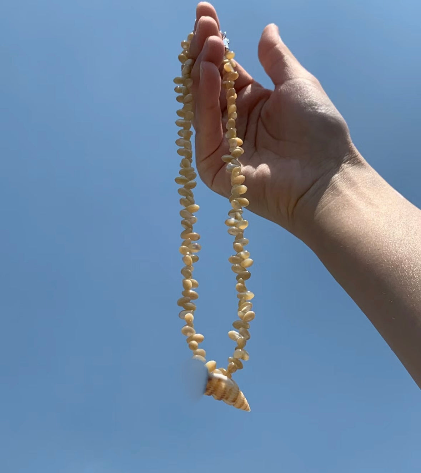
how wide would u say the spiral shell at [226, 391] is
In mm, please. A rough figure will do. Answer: Something like 13 mm.
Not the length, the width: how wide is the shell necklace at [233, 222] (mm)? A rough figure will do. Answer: Probably around 38 mm.
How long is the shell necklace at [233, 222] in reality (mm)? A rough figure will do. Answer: It's 217 mm long.
